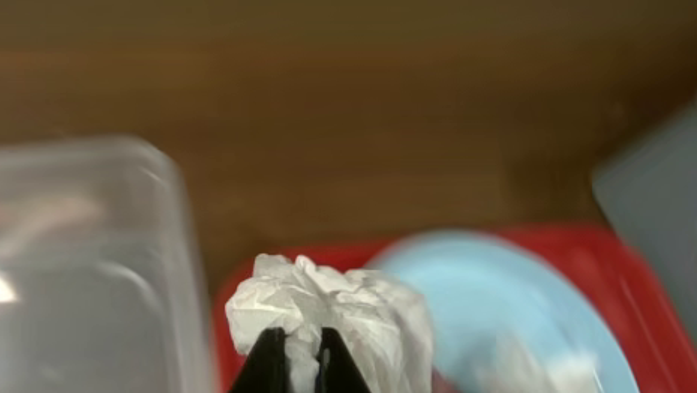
The z-distance from the camera to pixel (631,77) is 18.8 in.
The z-distance from the camera to pixel (267,150) is 13.5 in.
The z-distance from the camera to pixel (242,177) is 12.9 in.
